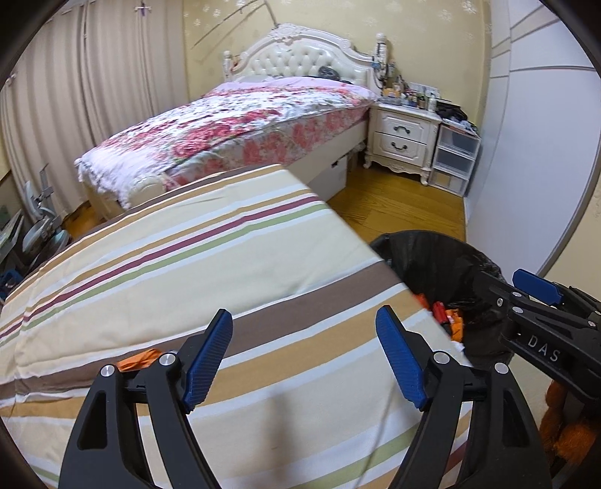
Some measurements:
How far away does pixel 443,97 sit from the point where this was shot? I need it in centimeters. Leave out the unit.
133.8
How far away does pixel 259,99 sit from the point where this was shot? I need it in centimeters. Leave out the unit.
114.6
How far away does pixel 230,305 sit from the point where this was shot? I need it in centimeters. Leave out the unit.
18.6
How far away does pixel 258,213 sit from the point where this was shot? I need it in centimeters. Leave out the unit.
27.0
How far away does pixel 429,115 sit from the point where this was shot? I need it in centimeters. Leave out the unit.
124.9
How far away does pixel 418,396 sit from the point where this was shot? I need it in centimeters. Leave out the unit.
6.1
